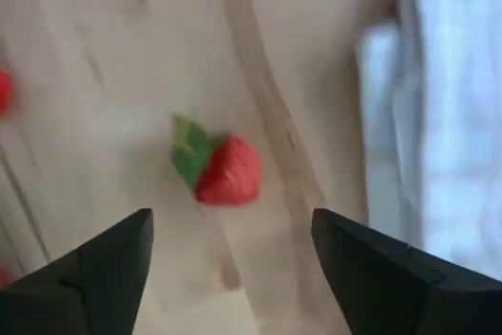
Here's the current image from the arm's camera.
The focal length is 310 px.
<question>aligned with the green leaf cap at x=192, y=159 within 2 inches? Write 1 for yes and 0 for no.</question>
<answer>1</answer>
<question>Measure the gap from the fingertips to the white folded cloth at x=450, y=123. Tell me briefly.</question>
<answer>Roughly 3.7 inches.</answer>
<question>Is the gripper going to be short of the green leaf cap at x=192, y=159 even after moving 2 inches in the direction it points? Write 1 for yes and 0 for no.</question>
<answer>0</answer>
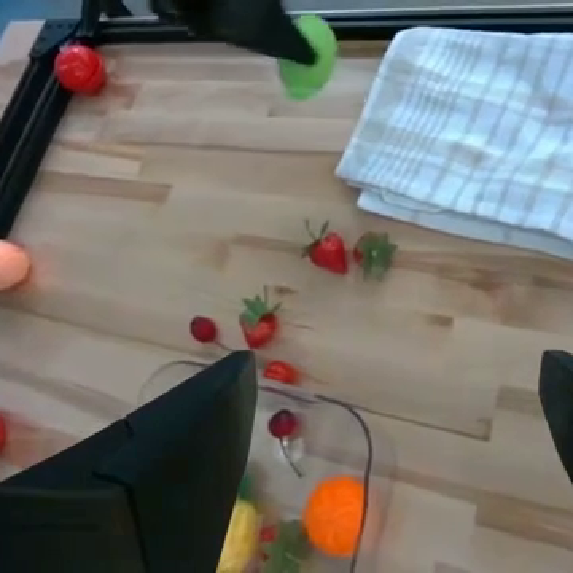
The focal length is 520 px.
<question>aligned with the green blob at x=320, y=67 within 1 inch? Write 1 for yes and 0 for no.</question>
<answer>0</answer>
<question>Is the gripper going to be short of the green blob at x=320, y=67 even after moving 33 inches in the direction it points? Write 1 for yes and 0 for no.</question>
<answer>0</answer>
